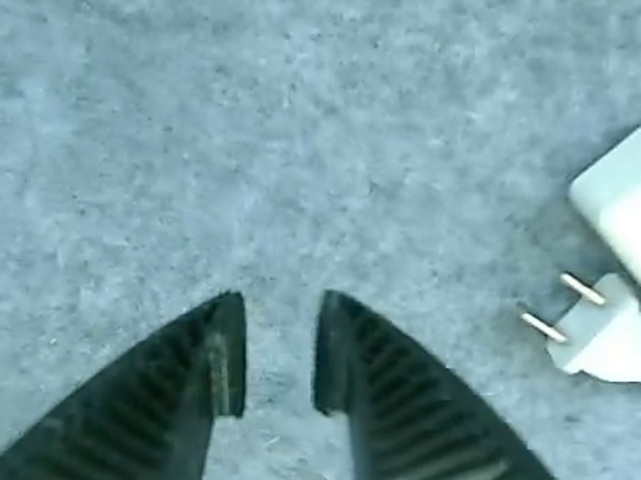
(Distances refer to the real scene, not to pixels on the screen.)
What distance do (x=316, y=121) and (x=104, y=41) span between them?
4.9 cm

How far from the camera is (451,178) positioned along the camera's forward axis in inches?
6.87

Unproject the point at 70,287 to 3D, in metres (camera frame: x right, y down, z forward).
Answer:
(-0.060, 0.011, 0.182)

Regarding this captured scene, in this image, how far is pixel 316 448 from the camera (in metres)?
0.202

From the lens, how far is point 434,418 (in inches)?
3.95

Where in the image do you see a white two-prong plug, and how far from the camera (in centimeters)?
(609, 343), 17.9 centimeters

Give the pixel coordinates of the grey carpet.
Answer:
(82, 26)

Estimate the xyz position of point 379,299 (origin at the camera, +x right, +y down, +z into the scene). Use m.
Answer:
(0.014, 0.014, 0.186)

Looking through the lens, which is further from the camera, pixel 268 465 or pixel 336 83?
pixel 268 465

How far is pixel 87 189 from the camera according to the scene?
0.173 m

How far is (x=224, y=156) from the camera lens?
0.170m

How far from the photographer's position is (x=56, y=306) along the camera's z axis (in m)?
0.184

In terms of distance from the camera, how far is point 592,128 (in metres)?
0.171

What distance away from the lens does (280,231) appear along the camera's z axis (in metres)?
0.178

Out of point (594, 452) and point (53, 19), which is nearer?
point (53, 19)

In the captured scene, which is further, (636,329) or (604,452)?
(604,452)

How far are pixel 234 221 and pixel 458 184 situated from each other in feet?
0.171
